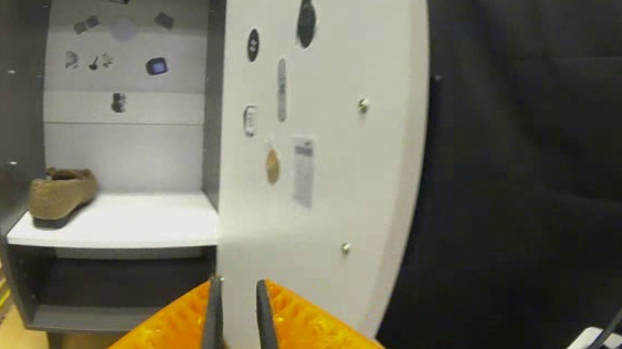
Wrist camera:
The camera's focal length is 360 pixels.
Operator: What's the as-the-crow-flies distance from the open cabinet door seen at x=329, y=86 to the shoe cabinet seen at x=13, y=86?
Robot: about 47.9 centimetres
Operator: What's the as-the-crow-flies distance from point x=282, y=36 to point x=85, y=213?
Robot: about 46.4 centimetres
Operator: What's the as-the-crow-flies distance from point x=114, y=341 to point x=246, y=9?
Robot: about 67.6 centimetres
